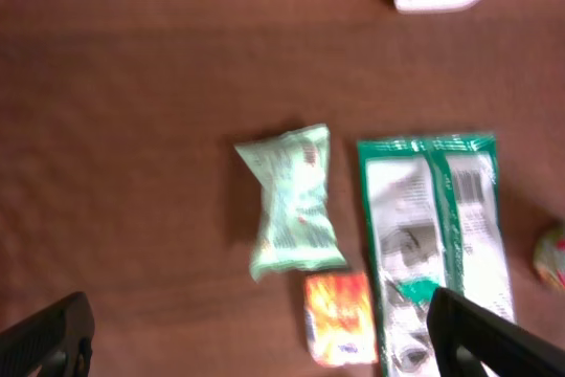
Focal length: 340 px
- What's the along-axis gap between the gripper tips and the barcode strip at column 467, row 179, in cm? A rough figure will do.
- 22 centimeters more.
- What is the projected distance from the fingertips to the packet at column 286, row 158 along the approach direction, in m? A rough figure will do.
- Estimated 0.20 meters.
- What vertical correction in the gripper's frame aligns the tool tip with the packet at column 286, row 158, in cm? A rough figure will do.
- The TCP, moving up or down in the tool frame to center on the packet at column 286, row 158, needs to go 3 centimeters down.
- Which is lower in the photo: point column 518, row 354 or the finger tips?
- Point column 518, row 354 is lower in the photo.
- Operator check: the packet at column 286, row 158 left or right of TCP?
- The packet at column 286, row 158? right.
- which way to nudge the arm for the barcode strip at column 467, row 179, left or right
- Easy: right.
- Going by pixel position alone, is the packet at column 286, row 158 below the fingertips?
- No.
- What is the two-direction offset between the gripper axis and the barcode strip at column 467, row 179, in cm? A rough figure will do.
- Shift 20 centimeters to the right and 6 centimeters down.
